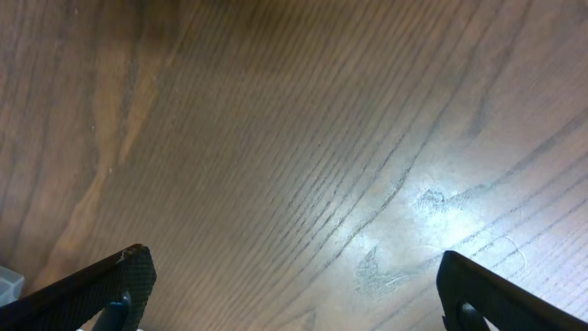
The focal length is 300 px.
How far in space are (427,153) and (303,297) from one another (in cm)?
14.3

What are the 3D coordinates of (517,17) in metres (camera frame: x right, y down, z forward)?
(0.121, -0.079, 0.158)

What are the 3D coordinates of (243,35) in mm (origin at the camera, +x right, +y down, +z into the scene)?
(-27, -74, 171)

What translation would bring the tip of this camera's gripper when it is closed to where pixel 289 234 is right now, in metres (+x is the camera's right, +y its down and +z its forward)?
(-0.001, 0.016, 0.120)

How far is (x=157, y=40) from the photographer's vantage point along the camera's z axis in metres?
0.176

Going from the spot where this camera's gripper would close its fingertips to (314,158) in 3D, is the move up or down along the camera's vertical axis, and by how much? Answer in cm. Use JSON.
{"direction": "up", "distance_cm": 3.9}

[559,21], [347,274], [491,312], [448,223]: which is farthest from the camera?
[347,274]

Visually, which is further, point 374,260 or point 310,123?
point 374,260

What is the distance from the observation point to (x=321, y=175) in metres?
0.197

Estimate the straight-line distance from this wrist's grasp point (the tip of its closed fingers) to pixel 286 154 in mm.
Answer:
108

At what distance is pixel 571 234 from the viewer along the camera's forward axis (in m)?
0.199

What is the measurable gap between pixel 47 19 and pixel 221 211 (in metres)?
0.158

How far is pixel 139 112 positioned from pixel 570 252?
1.001ft

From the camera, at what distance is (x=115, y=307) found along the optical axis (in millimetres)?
79

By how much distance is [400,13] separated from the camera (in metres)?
0.162

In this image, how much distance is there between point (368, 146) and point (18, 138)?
0.239m

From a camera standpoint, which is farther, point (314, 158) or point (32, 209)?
point (32, 209)

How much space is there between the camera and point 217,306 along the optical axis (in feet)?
0.799

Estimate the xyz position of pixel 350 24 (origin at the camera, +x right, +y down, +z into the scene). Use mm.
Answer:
(33, -78, 165)

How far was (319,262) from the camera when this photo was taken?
22.1 cm

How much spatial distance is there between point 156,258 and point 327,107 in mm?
174

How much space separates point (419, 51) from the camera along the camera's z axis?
167 millimetres

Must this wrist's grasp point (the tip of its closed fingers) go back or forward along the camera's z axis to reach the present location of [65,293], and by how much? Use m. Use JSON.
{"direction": "back", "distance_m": 0.030}

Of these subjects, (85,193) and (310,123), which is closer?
(310,123)

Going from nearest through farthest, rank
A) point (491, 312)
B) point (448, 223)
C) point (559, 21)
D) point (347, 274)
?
point (491, 312) → point (559, 21) → point (448, 223) → point (347, 274)

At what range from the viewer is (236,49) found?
0.174 m
